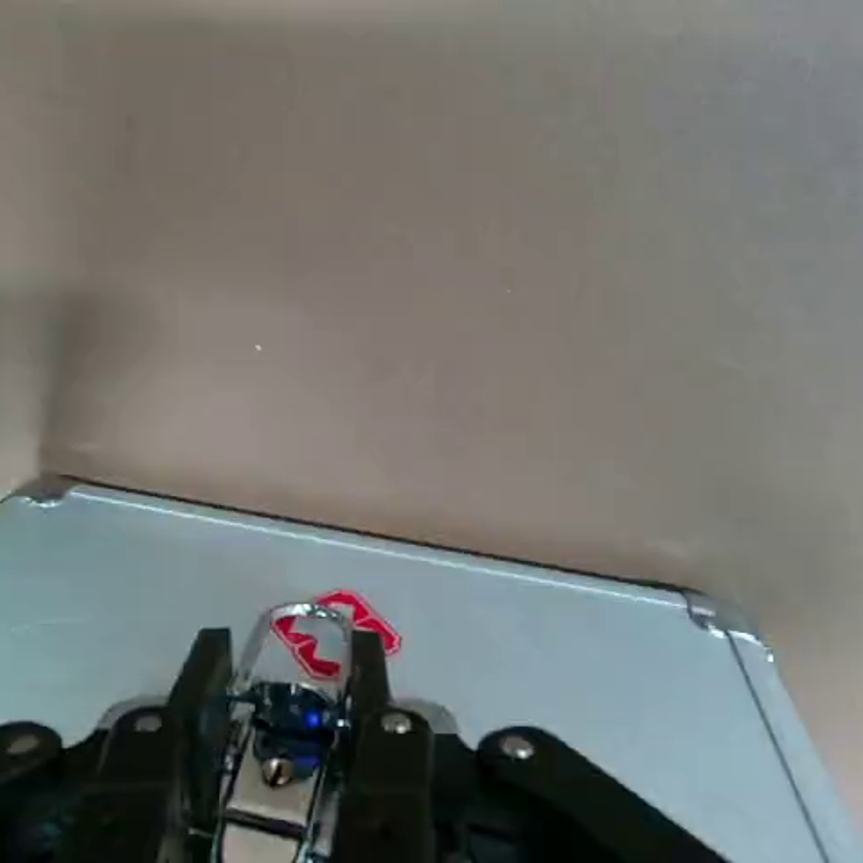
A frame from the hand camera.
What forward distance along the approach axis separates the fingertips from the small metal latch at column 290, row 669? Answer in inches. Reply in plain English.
Depth-wise, along the approach, the small metal latch at column 290, row 669 lies in front of the fingers by 0.8 in.
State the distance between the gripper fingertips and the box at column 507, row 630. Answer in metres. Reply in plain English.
The box at column 507, row 630 is located 0.074 m from the end effector's fingertips.
